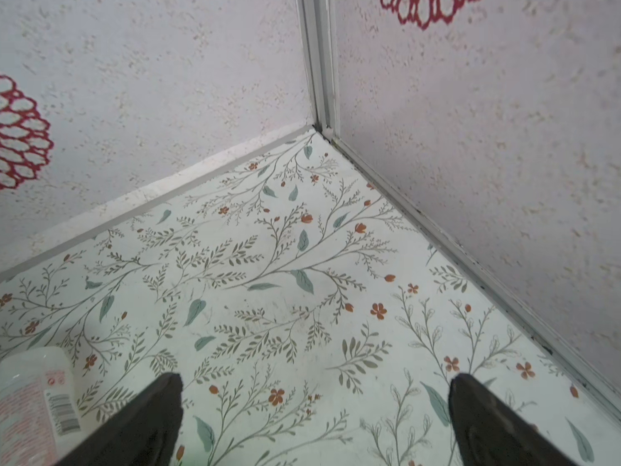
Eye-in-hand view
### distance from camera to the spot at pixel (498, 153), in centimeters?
26.5

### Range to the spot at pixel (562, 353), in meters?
0.272

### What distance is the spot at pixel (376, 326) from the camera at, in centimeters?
28.6

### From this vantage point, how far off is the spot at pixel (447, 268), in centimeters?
30.9

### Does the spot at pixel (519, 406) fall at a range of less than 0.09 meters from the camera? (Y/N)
N.

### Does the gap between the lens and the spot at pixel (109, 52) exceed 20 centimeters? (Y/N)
Y.

